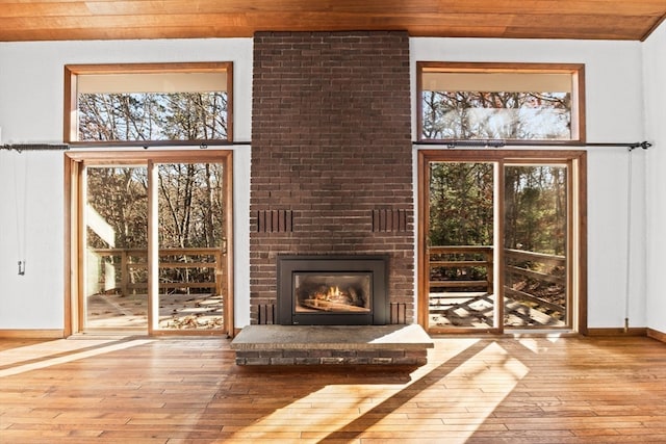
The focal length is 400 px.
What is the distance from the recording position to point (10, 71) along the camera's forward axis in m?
4.31

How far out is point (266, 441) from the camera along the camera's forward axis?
2.27 m

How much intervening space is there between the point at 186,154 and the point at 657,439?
4.41 m

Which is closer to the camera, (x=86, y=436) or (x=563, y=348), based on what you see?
(x=86, y=436)

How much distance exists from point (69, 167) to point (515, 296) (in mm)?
5035

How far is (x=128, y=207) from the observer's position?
4426 millimetres

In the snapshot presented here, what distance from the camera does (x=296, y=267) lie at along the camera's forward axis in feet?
13.3

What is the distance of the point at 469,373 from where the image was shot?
3.27 m

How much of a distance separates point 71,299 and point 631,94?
6417 mm

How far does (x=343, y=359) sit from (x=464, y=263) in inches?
69.4

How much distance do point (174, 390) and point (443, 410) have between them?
6.31 ft

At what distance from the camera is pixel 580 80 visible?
434 centimetres

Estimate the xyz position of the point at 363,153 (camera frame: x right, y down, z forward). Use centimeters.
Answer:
(31, -70, 409)

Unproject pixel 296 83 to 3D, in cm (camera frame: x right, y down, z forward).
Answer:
(-38, -142, 412)

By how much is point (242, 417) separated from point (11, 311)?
3381mm

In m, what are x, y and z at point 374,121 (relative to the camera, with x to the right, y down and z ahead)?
(0.42, -1.03, 4.10)

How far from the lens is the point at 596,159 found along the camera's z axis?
14.1ft

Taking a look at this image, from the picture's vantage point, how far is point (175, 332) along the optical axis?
14.3ft

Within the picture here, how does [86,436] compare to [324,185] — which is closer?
[86,436]

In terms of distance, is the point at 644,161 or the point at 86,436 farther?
the point at 644,161

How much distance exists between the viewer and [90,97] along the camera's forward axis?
14.5 ft
